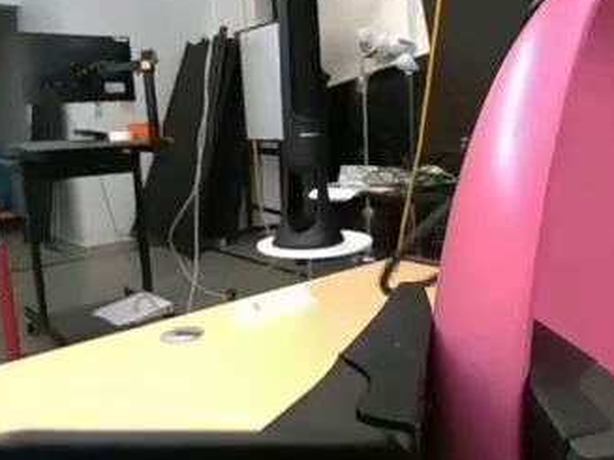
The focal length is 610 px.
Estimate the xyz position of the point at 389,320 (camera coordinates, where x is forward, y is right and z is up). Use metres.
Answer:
(0.089, 0.012, -0.013)

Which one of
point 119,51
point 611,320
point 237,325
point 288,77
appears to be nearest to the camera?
point 611,320

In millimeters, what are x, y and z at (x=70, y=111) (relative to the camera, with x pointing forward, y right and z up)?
(3137, -1161, 590)

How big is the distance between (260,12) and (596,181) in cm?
522.0

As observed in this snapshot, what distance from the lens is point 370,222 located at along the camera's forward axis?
3.011 m

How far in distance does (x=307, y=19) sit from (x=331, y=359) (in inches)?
55.53

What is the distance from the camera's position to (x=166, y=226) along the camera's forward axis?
4.318 m

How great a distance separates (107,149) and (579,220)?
3.087 meters

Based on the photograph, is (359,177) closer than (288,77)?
No

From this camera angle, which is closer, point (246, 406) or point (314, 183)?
point (246, 406)

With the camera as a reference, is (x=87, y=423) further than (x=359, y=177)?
No

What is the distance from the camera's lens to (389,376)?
7.1 centimetres

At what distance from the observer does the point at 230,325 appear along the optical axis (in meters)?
1.139

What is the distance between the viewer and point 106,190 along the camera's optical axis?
466.7cm

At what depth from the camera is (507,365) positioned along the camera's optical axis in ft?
0.235

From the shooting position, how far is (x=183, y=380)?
0.913m

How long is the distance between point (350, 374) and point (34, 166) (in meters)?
3.123

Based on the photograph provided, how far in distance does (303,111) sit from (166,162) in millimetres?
2389

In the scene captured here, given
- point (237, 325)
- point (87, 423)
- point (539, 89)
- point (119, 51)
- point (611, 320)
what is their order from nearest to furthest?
point (539, 89)
point (611, 320)
point (87, 423)
point (237, 325)
point (119, 51)

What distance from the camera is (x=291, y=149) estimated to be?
220.2cm

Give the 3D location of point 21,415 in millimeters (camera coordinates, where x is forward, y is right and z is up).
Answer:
(836, -365, -240)

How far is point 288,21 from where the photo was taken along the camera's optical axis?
2036mm

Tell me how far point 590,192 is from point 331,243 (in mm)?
2193
